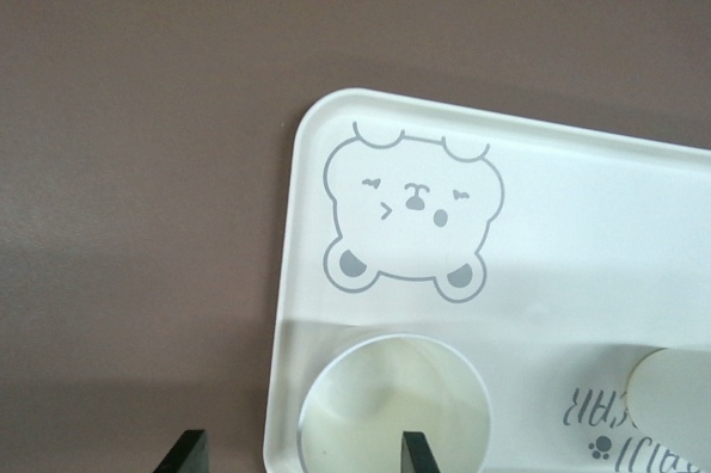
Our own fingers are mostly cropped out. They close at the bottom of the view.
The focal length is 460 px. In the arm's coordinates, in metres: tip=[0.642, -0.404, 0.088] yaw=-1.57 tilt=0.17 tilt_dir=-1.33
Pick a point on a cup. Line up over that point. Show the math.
Cup: at (396, 382)
Going straight down, the gripper lands at: (300, 454)
Error right in the image: about 0.058 m
Error up in the image: about 0.008 m
Image right, in the arm's axes = (cos(yaw), sin(yaw)) = (cos(-1.57), sin(-1.57)) = (0.001, -1.000)
Image up, in the arm's axes = (-sin(yaw), cos(yaw)) = (1.000, 0.001)
Move = error right * image right + error up * image up = 0.058 * (0.001, -1.000) + 0.008 * (1.000, 0.001) = (0.008, -0.058) m
Target = tip + move = (0.642, -0.404) + (0.008, -0.058) = (0.650, -0.462) m
Length of the move = sqrt(0.008^2 + (-0.058)^2) = 0.059 m
Already lined up (within 0.02 m)? 0.059 >= 0.02, so no
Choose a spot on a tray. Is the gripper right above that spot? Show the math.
Tray: at (558, 265)
Going straight down, the gripper lands at: (300, 454)
Error right in the image: about 0.159 m
Error up in the image: about 0.070 m
Image right, in the arm's axes = (cos(yaw), sin(yaw)) = (cos(-1.57), sin(-1.57)) = (0.001, -1.000)
Image up, in the arm's axes = (-sin(yaw), cos(yaw)) = (1.000, 0.001)
Move = error right * image right + error up * image up = 0.159 * (0.001, -1.000) + 0.070 * (1.000, 0.001) = (0.070, -0.159) m
Target = tip + move = (0.642, -0.404) + (0.070, -0.159) = (0.712, -0.563) m
Length of the move = sqrt(0.070^2 + (-0.159)^2) = 0.174 m
Lined up (within 0.02 m)? 0.174 >= 0.02, so no
